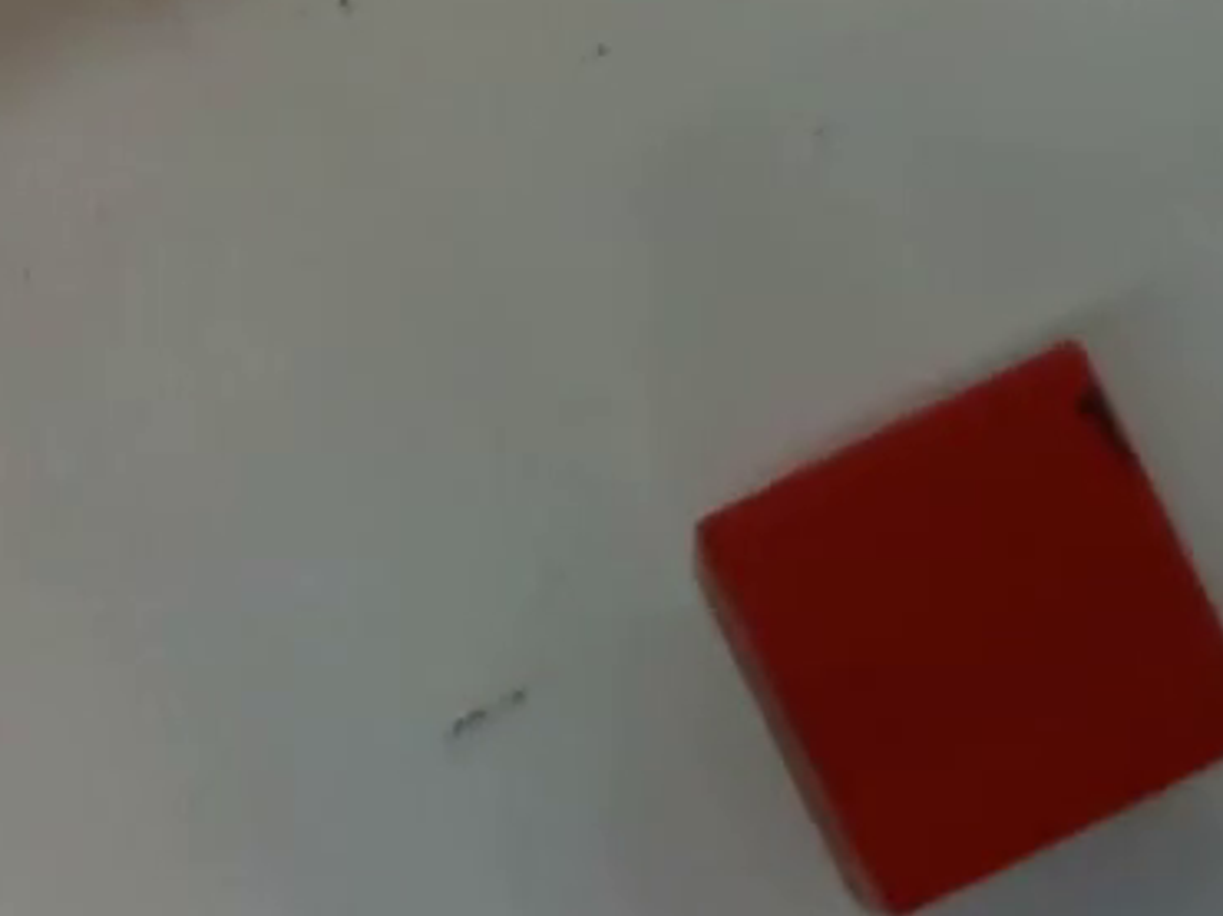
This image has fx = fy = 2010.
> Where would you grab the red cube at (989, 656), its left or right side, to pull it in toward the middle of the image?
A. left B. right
A. left
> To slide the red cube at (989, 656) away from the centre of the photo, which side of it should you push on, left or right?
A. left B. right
A. left
